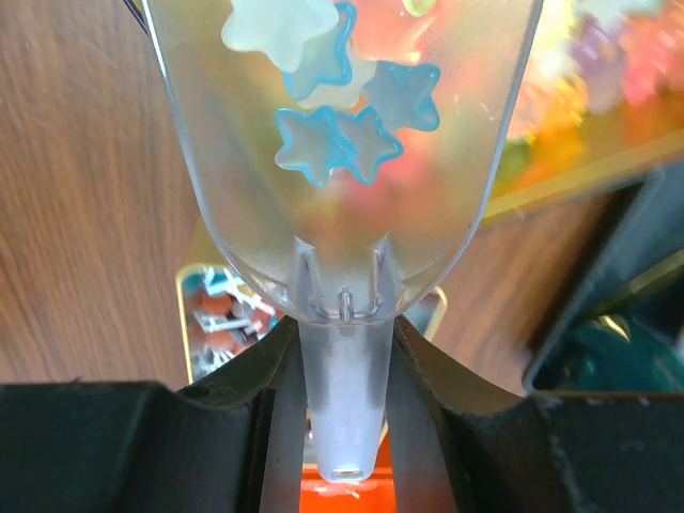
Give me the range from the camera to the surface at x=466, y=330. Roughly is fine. Around 28 centimeters
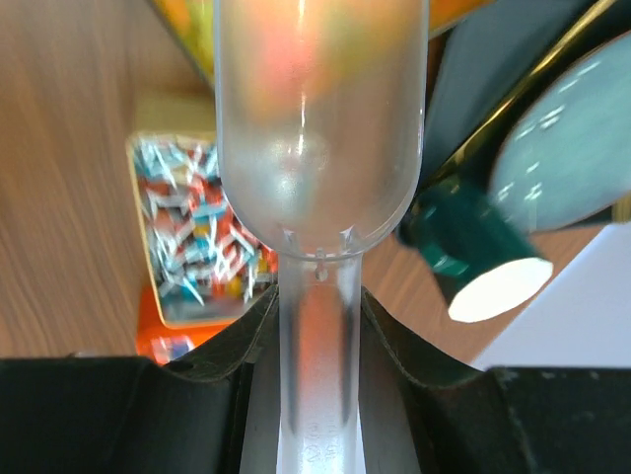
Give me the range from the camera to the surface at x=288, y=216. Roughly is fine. Around 10 centimeters
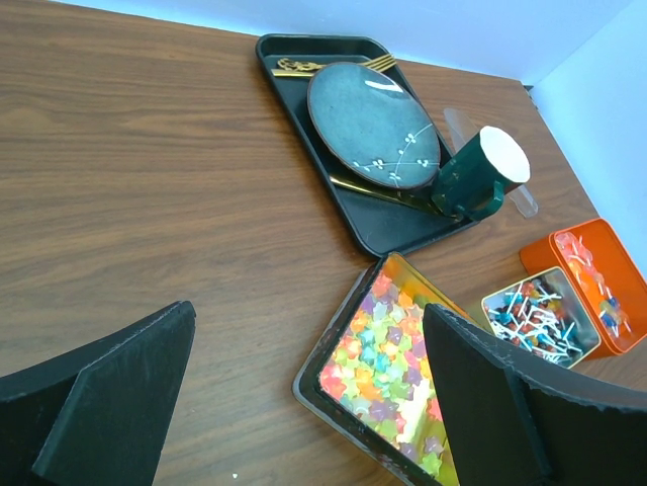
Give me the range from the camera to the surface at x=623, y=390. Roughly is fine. Around 7 centimeters
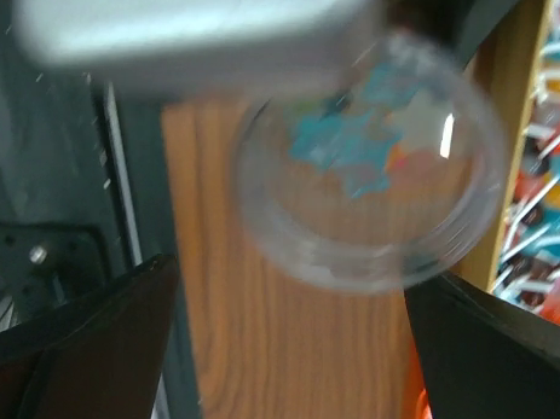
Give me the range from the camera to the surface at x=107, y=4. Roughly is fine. Around 5 centimeters
